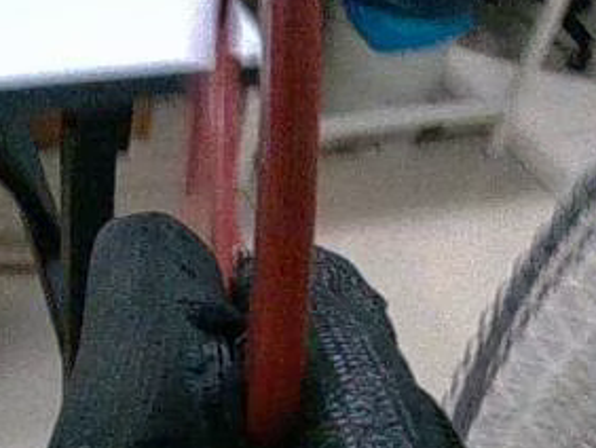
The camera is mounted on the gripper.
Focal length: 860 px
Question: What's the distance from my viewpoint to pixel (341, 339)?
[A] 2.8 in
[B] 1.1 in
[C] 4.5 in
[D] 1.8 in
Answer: A

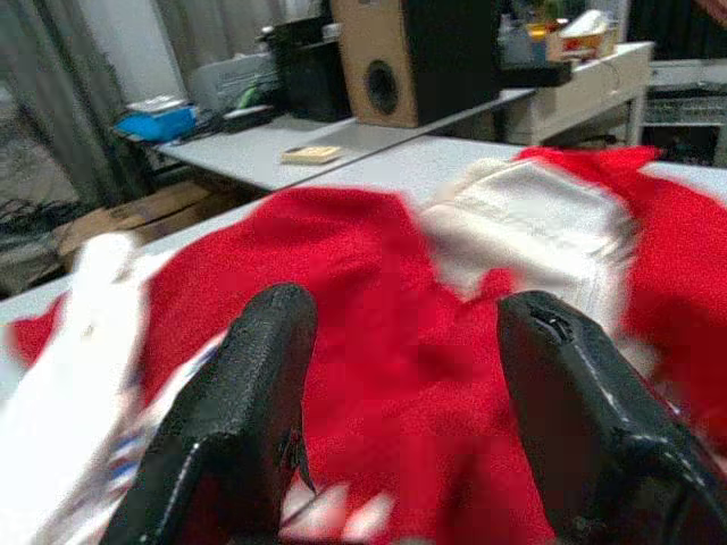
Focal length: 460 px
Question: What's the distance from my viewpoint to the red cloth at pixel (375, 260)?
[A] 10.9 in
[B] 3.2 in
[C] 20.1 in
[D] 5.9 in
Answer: A

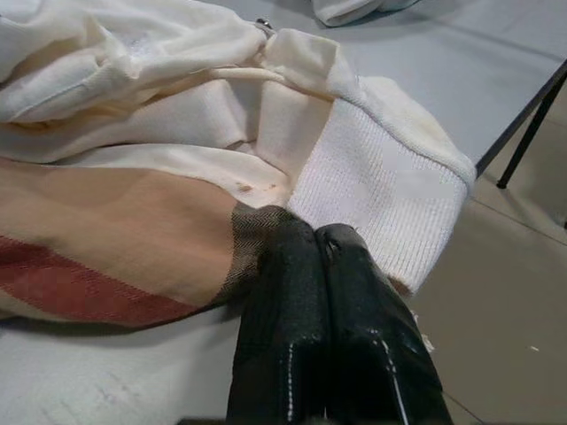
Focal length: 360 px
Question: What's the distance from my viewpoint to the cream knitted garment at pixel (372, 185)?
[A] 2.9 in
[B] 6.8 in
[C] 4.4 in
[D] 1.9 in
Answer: C

